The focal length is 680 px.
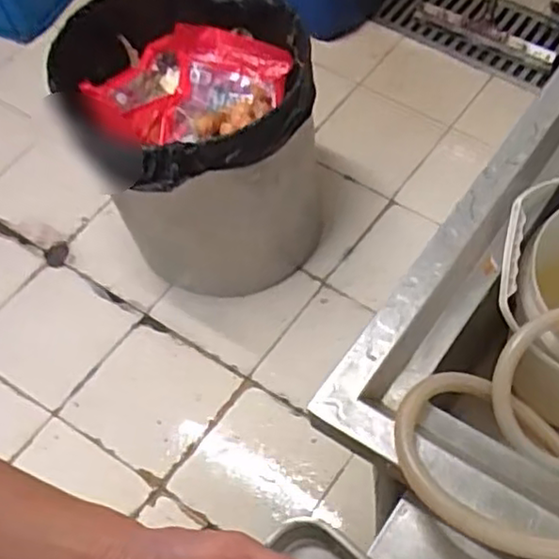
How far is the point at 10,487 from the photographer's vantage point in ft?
1.41

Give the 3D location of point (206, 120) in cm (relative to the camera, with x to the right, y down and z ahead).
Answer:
(-13.7, -31.0, 145.6)

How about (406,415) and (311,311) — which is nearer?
(406,415)

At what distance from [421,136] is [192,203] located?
0.74 m

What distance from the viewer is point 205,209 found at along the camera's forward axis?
55.81 inches

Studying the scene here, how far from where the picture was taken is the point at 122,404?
4.975ft

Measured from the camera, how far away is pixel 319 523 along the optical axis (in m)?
0.57

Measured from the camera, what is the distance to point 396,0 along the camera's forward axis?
2.10m

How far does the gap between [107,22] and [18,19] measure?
2.362 ft

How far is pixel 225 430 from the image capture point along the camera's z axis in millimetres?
1458

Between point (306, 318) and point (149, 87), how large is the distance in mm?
597

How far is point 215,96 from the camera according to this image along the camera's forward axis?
148.6 cm

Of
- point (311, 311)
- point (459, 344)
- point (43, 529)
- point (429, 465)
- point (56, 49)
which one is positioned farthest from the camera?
point (311, 311)

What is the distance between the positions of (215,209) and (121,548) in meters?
1.06

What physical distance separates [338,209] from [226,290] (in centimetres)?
37.1

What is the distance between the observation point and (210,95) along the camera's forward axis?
148.4 centimetres

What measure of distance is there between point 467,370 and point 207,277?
3.201ft

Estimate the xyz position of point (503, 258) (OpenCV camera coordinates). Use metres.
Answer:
(0.244, -0.022, 0.717)

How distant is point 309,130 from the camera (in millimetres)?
1451

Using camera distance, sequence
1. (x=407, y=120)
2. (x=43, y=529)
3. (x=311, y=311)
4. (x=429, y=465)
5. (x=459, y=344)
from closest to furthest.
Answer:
(x=43, y=529) → (x=429, y=465) → (x=459, y=344) → (x=311, y=311) → (x=407, y=120)

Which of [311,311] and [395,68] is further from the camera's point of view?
[395,68]

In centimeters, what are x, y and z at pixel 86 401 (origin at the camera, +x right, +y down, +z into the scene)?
(-41.3, 27.2, 152.4)

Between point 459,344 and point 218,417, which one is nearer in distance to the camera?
point 459,344
